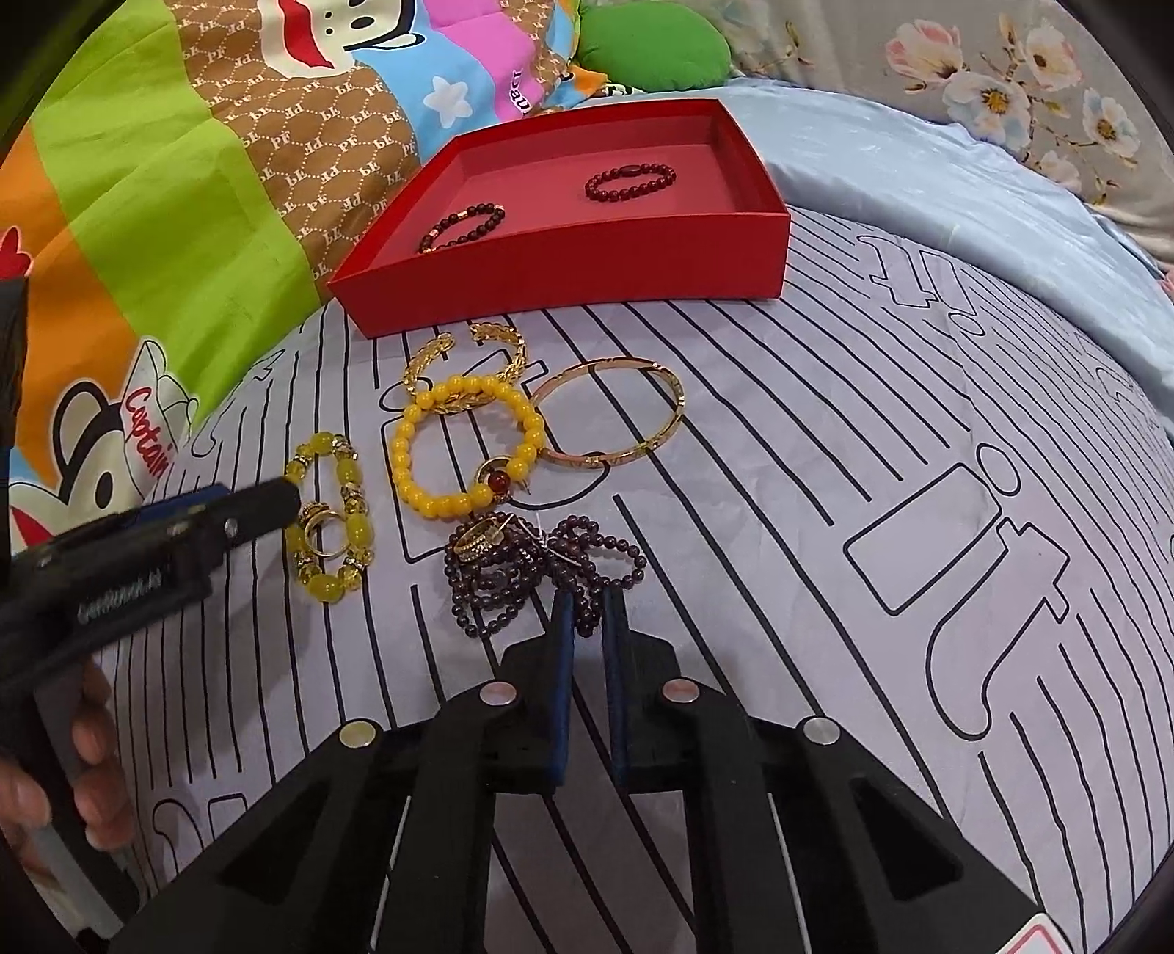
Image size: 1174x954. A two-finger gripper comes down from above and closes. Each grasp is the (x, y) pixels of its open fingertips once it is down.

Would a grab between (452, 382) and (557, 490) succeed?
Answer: Yes

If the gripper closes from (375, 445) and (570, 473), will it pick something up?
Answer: Yes

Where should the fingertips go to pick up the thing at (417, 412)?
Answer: [[383, 441], [573, 432]]

